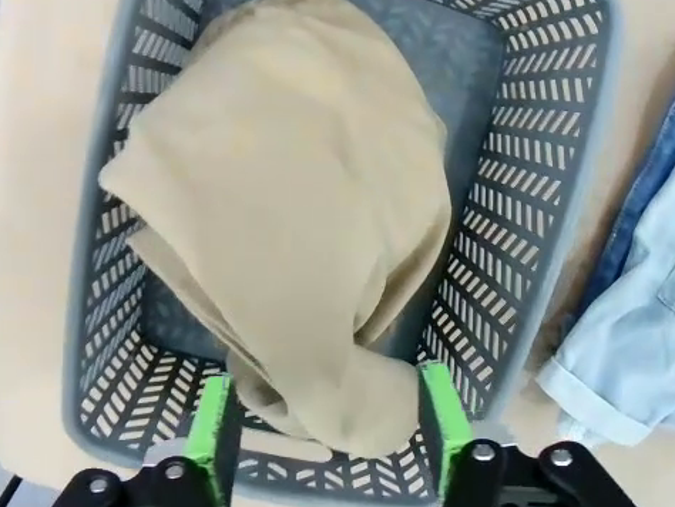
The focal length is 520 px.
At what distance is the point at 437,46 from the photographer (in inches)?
12.46

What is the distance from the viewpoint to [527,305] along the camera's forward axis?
0.808 feet

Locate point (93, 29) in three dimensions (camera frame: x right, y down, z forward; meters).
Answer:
(-0.161, -0.147, 0.291)

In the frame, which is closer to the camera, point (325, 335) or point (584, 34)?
point (325, 335)

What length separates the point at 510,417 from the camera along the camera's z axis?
41.0 centimetres

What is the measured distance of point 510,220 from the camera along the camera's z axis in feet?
0.921

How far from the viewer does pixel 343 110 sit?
0.209 m

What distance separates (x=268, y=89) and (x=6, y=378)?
0.345 m

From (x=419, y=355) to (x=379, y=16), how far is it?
0.237 metres

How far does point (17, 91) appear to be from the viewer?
29.6 centimetres

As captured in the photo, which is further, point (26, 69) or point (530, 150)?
point (26, 69)

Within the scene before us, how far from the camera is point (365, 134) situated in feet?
0.701

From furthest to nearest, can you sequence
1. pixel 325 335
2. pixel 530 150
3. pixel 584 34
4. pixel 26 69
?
1. pixel 26 69
2. pixel 530 150
3. pixel 584 34
4. pixel 325 335

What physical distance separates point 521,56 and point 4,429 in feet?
1.671

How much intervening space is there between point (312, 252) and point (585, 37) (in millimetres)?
181

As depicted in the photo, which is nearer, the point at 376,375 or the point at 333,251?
the point at 333,251

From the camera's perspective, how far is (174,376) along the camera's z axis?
0.332 meters

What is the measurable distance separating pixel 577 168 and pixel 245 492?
0.236 meters

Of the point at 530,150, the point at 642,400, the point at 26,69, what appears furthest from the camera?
the point at 642,400

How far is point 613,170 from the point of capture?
0.358 meters

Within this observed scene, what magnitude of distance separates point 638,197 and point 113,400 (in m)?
0.385

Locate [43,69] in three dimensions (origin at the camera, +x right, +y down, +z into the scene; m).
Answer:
(-0.199, -0.124, 0.294)

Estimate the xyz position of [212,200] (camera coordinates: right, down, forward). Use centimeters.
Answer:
(-4.2, -1.8, 17.0)
